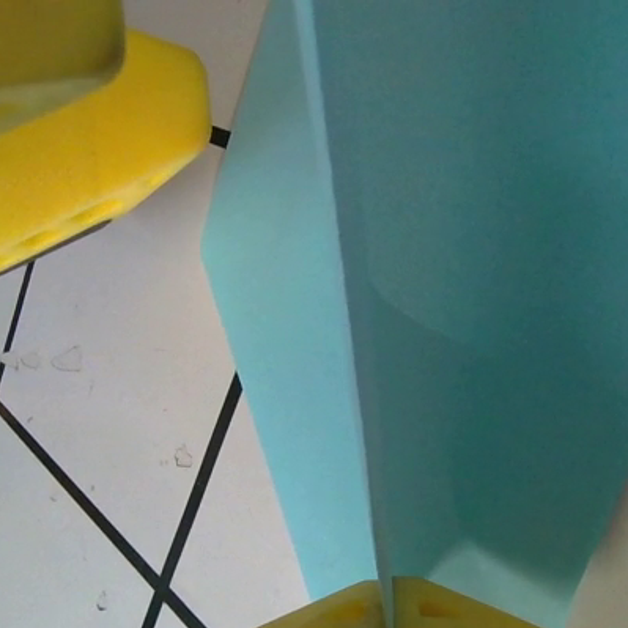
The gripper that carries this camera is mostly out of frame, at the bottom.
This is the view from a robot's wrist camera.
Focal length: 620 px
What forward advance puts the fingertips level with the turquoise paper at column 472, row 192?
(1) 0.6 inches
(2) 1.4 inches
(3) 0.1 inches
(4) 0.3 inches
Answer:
(2) 1.4 inches
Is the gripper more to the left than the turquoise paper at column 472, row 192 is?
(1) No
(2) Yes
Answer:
(2) Yes
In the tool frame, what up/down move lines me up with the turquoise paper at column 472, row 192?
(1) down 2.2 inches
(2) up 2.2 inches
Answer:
(2) up 2.2 inches
